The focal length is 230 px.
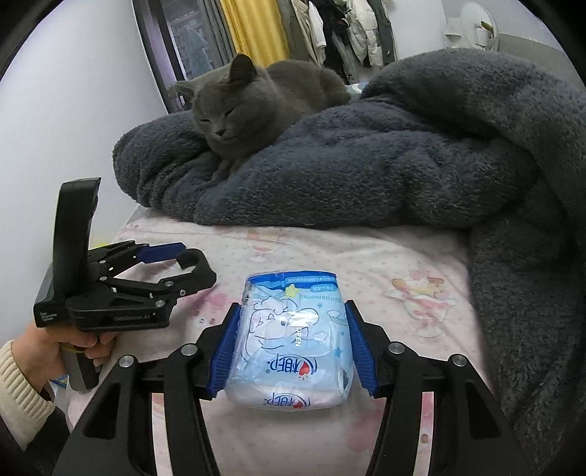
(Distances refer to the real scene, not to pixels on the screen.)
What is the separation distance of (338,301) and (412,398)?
65 mm

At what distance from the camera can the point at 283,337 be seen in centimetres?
9.5

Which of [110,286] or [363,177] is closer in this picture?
[110,286]

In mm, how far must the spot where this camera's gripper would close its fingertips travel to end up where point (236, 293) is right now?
78

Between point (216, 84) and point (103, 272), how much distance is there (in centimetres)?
22.0

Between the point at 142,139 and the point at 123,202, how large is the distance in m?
1.363

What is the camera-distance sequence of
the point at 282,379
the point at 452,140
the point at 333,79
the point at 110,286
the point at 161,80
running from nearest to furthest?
the point at 282,379 < the point at 110,286 < the point at 452,140 < the point at 333,79 < the point at 161,80

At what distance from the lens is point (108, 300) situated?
0.111m

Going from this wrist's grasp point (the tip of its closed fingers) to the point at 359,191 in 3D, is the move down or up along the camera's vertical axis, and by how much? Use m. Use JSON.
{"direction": "up", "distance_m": 0.084}

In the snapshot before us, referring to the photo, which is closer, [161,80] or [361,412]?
[361,412]

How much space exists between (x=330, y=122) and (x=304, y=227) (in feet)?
0.414

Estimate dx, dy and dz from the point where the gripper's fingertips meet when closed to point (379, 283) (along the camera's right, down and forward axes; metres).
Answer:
(0.067, -0.008, 0.037)

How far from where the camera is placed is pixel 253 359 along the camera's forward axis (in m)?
0.088

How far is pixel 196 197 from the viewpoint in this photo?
0.892ft

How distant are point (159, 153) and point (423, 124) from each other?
1.135 ft

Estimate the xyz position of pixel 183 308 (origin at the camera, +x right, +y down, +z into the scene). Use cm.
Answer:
(-10.0, 5.6, 18.6)

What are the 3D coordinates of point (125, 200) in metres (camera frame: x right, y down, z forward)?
(-1.179, -0.328, 1.250)

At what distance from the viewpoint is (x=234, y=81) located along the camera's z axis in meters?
0.187

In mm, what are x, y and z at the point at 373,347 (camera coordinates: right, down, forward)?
(31, 39, 77)

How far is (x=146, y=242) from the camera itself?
273mm

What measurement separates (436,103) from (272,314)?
0.235 metres

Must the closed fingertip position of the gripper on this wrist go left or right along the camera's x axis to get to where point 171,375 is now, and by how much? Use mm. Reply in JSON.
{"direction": "left", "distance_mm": 41}

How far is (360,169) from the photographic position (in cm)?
17.7

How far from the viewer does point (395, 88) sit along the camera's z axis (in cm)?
19.9

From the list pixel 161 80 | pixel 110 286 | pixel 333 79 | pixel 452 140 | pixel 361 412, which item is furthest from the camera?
pixel 161 80

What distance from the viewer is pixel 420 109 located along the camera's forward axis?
18.3 cm

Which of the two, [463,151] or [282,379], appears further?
[463,151]
